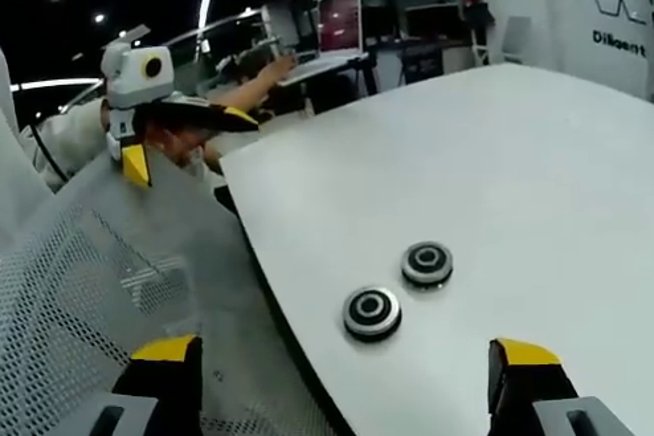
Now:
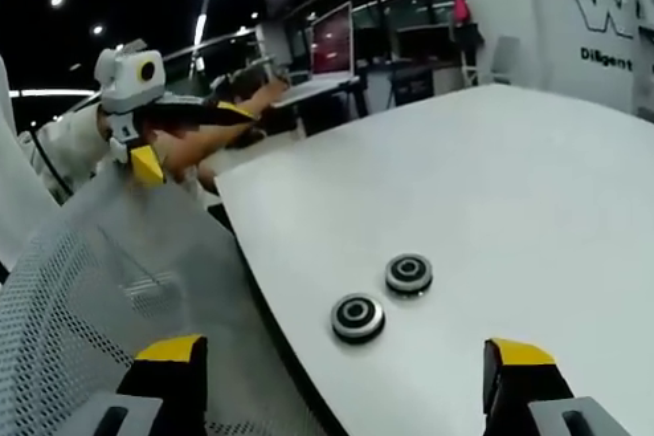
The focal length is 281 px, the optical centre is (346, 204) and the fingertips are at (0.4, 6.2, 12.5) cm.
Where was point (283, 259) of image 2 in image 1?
[291, 246]
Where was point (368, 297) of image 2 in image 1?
[383, 290]
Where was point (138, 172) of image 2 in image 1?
[126, 172]
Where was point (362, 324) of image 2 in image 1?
[376, 320]
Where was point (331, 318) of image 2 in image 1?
[343, 314]
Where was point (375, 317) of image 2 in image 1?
[391, 313]
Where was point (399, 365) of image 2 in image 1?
[416, 364]
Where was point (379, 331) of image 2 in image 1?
[396, 328]
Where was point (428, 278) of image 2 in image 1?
[448, 269]
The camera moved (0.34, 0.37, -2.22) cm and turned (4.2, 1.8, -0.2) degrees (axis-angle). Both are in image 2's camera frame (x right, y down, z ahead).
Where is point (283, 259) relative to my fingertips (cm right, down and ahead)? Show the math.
Same point in image 1: (291, 246)
Lens distortion: small
With the camera's turn undone = (291, 246) rotated by (-4.2, -1.8, 0.2) degrees = (281, 267)
Shift in y = 267 - 259 = 8 px, too small to triangulate
Depth by eye ≈ 31.5 cm
Right of the camera ≈ -7.3 cm
Down from the camera ≈ 6.3 cm
From the fingertips = (right, down, depth) - fingertips = (-7.3, 6.3, 31.5) - (0.4, 6.2, 12.5) = (-7.7, 0.1, 19.0) cm
Between the fingers? no
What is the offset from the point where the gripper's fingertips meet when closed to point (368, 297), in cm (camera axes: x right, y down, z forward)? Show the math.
Same point in image 1: (383, 290)
Lens distortion: small
With the camera's turn undone = (383, 290) rotated by (-4.2, -1.8, 0.2) degrees = (375, 313)
Shift in y = 313 - 297 = 16 px
Pixels from centre = 313 - 204 = 109 px
Depth = (focal length * move down - pixels from centre * move ahead) / shift = (281 * 0.37 - 109 * (-2.22)) / 16 = (103.97 - (-241.98)) / 16 = 345.95 / 16 = 21.6 cm
Right of the camera ≈ 1.8 cm
Down from the camera ≈ 7.4 cm
From the fingertips = (right, down, depth) - fingertips = (1.8, 7.4, 21.6) - (0.4, 6.2, 12.5) = (1.4, 1.2, 9.1) cm
Between the fingers? no
